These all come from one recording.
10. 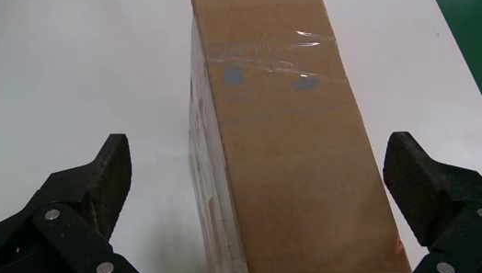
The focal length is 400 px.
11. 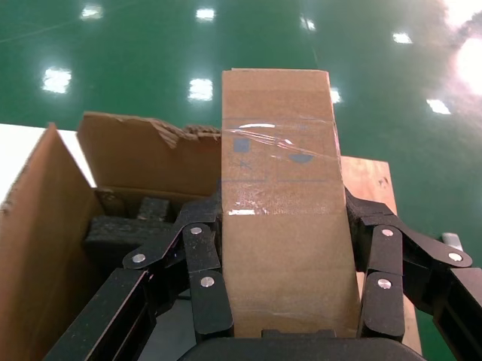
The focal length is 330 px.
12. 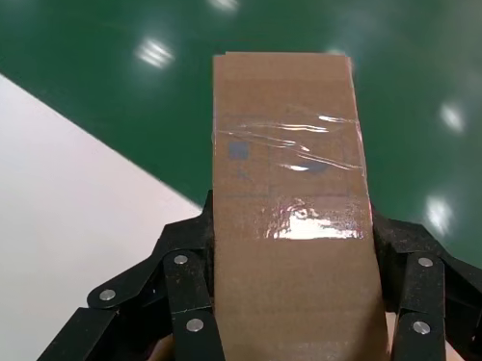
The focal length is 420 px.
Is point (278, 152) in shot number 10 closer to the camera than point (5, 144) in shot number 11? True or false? True
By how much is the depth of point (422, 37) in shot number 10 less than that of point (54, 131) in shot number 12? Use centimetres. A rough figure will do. 28
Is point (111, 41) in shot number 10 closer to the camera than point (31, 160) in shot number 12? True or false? True
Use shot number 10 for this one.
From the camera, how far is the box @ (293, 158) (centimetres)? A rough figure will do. 14
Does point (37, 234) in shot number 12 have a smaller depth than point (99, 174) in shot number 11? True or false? False
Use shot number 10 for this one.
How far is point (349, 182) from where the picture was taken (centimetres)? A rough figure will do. 13
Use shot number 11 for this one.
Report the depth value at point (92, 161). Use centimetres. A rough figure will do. 47
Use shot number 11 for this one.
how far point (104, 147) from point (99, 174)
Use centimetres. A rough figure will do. 6
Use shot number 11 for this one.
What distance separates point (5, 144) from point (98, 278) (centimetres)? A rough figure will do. 27
